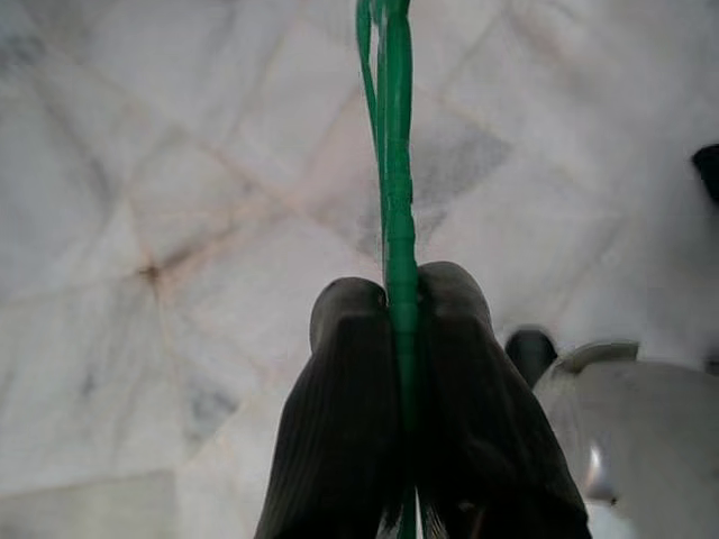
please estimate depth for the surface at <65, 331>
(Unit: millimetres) Estimated at 789mm.
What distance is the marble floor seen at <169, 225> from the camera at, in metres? The depth is 0.753m.
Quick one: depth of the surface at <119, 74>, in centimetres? About 83.5cm.
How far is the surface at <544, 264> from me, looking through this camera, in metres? Close to 0.627m.
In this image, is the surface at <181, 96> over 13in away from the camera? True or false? true
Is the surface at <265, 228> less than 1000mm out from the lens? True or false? true
